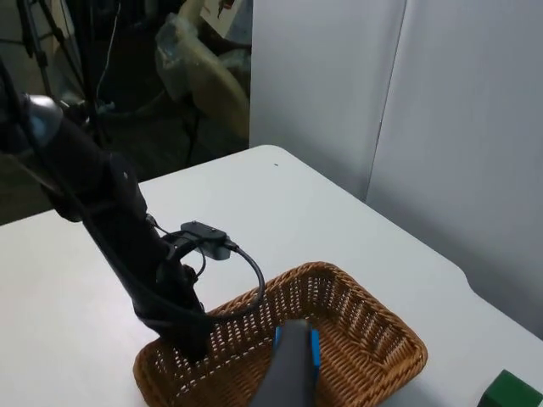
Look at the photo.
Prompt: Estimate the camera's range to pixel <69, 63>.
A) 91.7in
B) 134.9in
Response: A) 91.7in

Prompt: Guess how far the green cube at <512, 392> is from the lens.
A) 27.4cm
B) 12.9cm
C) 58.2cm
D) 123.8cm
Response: C) 58.2cm

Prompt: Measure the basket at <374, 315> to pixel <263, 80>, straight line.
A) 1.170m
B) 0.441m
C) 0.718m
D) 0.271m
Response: C) 0.718m

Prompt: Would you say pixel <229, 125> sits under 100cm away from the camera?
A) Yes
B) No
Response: B) No

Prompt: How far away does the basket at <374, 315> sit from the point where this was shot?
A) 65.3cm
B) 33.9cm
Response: A) 65.3cm

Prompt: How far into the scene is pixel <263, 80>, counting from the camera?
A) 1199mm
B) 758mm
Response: A) 1199mm

